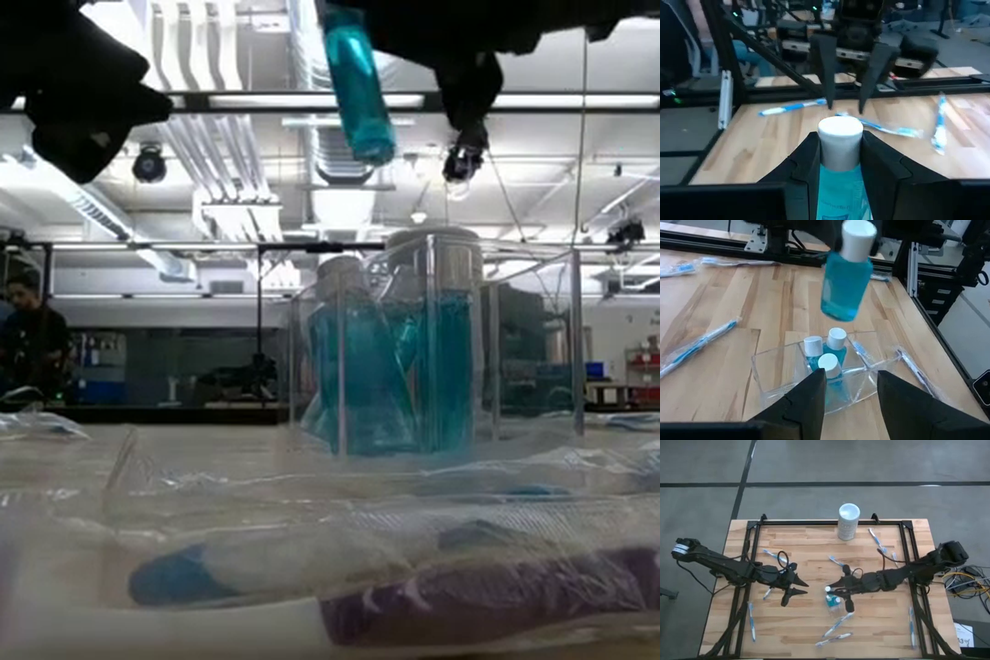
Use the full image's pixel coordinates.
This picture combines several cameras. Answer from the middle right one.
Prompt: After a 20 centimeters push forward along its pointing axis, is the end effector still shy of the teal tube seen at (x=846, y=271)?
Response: no

